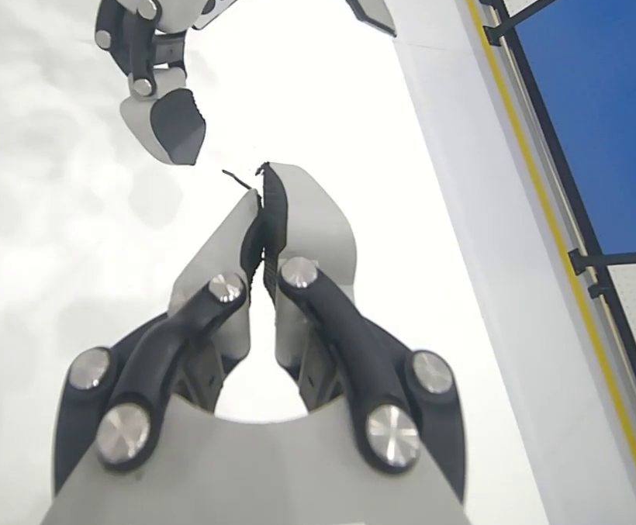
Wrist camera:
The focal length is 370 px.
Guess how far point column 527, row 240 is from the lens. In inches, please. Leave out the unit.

76.8

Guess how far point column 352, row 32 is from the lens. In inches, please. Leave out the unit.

18.2

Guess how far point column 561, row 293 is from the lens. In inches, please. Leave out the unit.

80.6

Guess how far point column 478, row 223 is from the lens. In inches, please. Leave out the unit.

69.0

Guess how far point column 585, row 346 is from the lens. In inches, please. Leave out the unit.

82.6

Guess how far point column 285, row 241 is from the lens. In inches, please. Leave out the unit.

3.9

